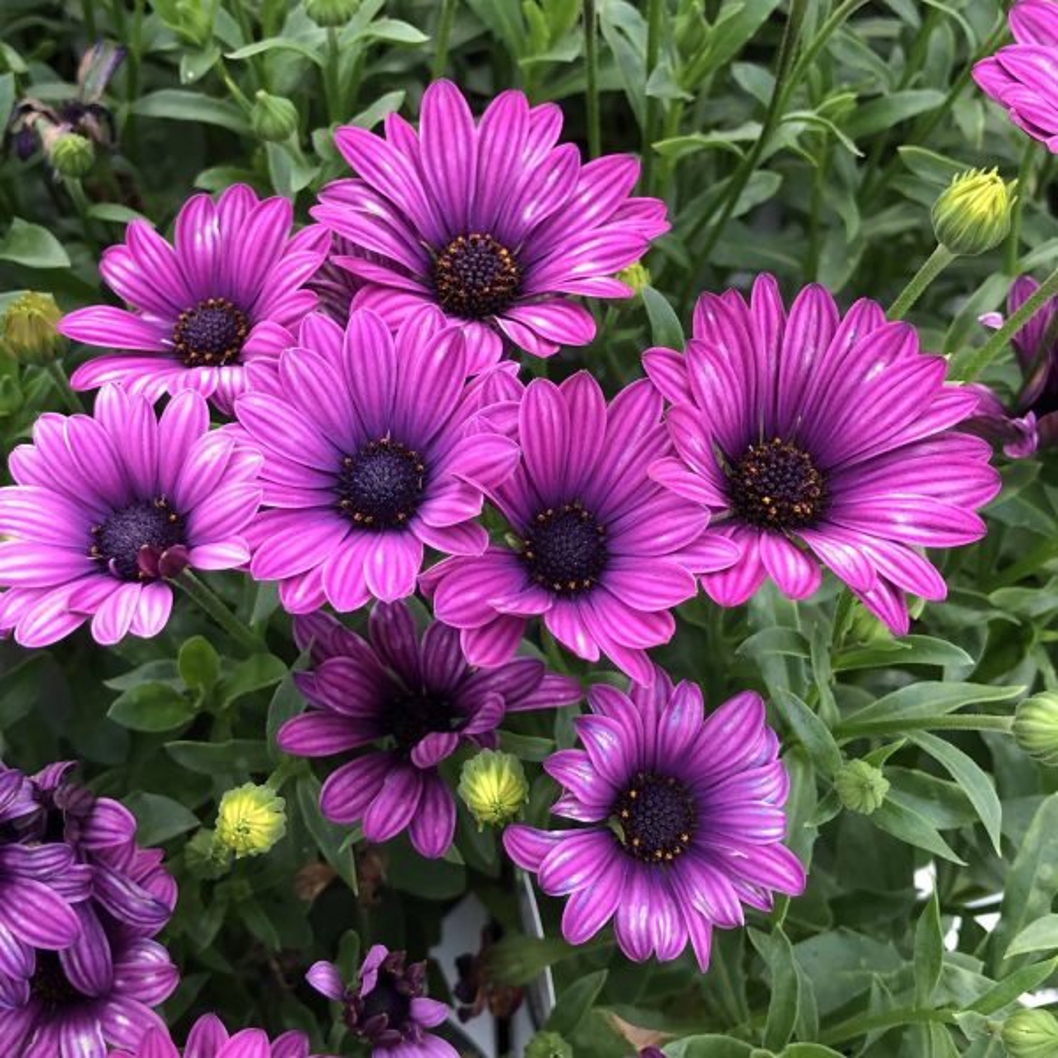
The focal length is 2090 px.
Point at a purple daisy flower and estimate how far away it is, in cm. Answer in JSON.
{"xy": [820, 448], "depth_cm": 32.1}
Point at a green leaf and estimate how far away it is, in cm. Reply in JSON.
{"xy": [967, 782], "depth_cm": 32.2}
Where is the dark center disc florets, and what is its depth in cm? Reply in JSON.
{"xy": [776, 487], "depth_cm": 31.7}
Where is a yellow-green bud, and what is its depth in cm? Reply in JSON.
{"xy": [974, 212], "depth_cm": 31.2}
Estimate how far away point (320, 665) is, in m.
0.318
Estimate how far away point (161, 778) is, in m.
0.369
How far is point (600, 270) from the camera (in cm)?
32.4
